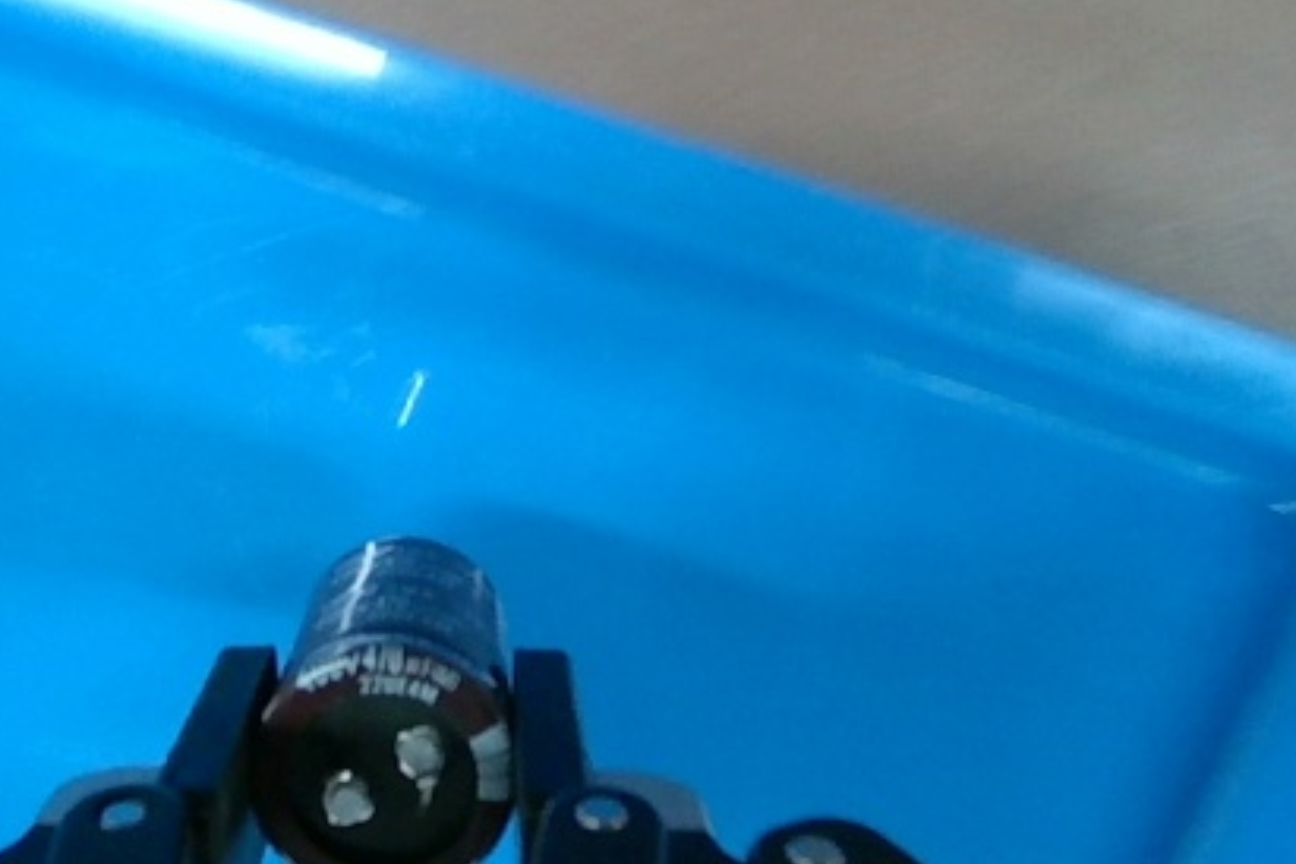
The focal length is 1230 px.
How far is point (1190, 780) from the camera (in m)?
0.218
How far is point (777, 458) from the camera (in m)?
0.211
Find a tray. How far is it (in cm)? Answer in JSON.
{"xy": [52, 326], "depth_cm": 21.1}
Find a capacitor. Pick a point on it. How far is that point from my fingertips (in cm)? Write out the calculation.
Where the fingertips would meet: pixel (390, 765), depth ≈ 16.4 cm
Capacitor: pixel (386, 711), depth ≈ 13.4 cm
Forward = object depth − fingertip depth = 13.4 − 16.4 = -3.0 cm
Right of the fingertips ≈ 0.1 cm
Down from the fingertips ≈ -1.8 cm
Straight-line distance = √(forward² + right² + down²) = √((-3.0)² + 0.1² + (-1.8)²) = 3.5 cm
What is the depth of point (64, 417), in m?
0.214
